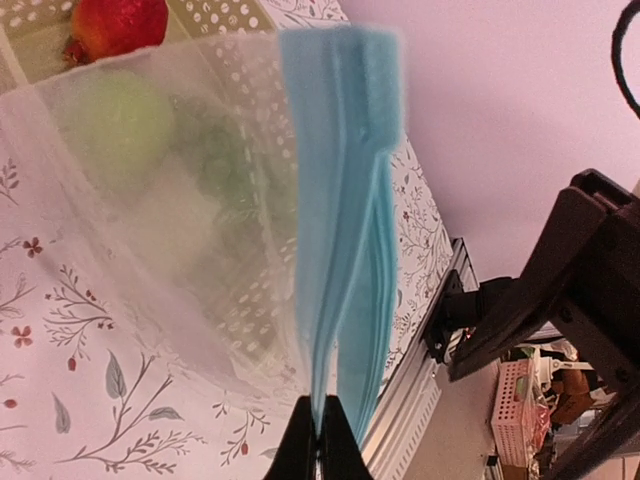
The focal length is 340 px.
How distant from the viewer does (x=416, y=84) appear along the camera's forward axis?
611 mm

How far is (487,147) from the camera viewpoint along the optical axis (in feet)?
1.967

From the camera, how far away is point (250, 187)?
10.48 inches

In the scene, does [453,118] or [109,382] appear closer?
[109,382]

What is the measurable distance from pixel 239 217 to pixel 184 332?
0.098 meters

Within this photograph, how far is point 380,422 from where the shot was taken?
36.5 cm

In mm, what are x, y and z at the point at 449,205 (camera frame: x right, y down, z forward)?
(285, -64, 695)

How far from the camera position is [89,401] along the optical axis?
0.162 meters

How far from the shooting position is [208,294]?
23.8cm

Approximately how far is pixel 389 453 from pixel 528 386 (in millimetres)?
535

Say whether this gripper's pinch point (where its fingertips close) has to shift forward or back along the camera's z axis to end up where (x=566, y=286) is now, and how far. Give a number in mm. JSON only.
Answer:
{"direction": "forward", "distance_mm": 28}

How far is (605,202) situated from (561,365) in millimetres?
1400

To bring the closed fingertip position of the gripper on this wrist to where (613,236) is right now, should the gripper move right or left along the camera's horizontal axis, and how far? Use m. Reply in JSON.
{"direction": "right", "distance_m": 0.118}

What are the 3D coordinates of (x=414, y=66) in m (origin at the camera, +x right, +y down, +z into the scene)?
(0.191, -0.331, 0.595)

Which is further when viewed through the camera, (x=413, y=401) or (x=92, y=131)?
(x=413, y=401)

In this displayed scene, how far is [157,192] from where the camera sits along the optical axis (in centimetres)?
22.5

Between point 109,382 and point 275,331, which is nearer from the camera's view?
point 109,382

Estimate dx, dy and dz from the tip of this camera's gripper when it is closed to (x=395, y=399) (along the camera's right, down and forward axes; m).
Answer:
(0.101, 0.159, 0.304)

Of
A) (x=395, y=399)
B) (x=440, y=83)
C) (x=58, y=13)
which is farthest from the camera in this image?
(x=440, y=83)

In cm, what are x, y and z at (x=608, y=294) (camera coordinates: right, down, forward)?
(13.1, 2.6, 11.3)

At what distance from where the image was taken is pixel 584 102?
0.454 metres

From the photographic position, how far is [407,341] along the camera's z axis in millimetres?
447

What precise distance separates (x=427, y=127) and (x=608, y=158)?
1.242 ft

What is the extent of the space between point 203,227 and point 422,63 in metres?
0.553

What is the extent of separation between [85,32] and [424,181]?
23.02 inches

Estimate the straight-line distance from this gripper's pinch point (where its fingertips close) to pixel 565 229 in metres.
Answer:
0.103

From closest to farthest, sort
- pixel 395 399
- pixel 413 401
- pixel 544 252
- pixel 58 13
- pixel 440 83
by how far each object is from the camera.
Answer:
pixel 544 252 → pixel 58 13 → pixel 395 399 → pixel 413 401 → pixel 440 83
